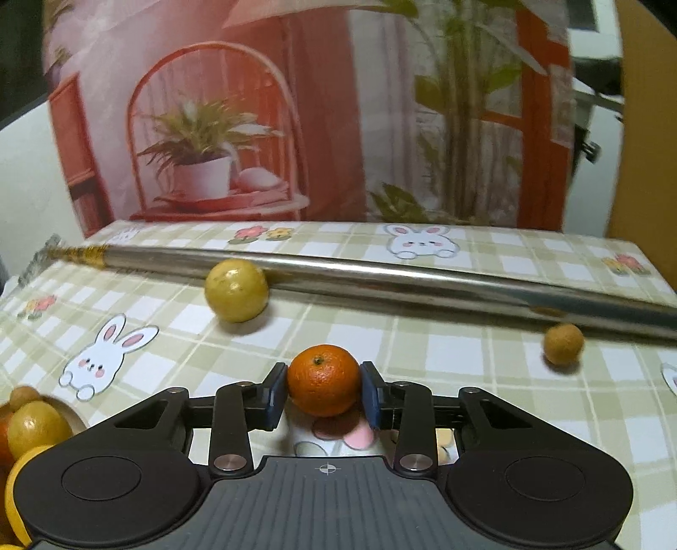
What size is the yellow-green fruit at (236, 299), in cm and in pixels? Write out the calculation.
Real span: about 4.6 cm
Endpoints: (236, 259), (236, 322)
Apparent span = 322 - 259 = 63 px
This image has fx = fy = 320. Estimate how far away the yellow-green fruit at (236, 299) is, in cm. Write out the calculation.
Distance from the camera = focal length * real span / apparent span = 320 * 4.6 / 63 = 23.4 cm
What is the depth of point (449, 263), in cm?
27.4
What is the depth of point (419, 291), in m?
0.21
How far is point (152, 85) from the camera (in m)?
0.49
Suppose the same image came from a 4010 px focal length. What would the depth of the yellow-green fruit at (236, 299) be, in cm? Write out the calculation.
Distance from the camera = focal length * real span / apparent span = 4010 * 4.6 / 63 = 292.8 cm
